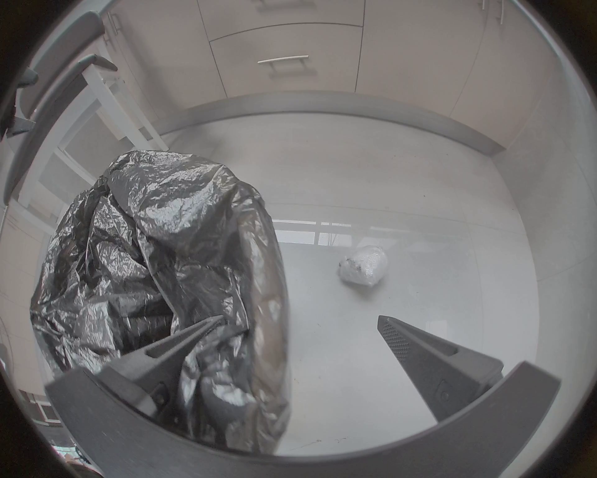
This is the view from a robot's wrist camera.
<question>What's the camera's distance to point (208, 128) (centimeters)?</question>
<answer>Looks like 56.6 centimeters.</answer>
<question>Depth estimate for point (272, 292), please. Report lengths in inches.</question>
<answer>About 2.5 inches.</answer>
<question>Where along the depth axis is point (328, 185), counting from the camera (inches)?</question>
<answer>Looks like 15.3 inches.</answer>
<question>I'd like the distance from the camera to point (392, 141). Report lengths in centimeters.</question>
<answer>Maybe 45.9 centimeters.</answer>
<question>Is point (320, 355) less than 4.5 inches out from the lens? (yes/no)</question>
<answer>No</answer>
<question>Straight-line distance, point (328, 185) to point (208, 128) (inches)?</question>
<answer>~24.2 inches</answer>
